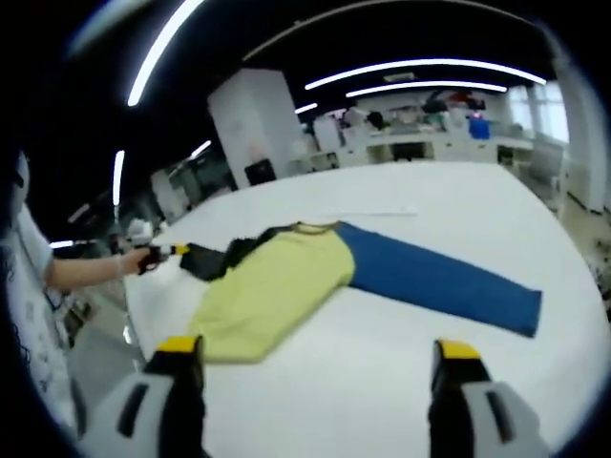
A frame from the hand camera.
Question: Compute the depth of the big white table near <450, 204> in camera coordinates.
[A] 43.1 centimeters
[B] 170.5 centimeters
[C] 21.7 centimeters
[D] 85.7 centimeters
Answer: A

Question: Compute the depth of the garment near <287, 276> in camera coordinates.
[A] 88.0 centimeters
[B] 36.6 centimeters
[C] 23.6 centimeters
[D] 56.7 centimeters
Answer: B

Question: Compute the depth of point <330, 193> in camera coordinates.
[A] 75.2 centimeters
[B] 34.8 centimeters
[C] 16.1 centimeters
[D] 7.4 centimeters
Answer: A

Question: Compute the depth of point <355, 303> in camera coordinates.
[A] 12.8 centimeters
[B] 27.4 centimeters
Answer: B

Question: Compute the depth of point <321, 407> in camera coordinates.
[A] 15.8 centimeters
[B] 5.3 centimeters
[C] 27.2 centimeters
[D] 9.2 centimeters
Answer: A

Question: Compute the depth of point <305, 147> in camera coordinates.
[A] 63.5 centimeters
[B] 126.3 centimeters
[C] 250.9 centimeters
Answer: C

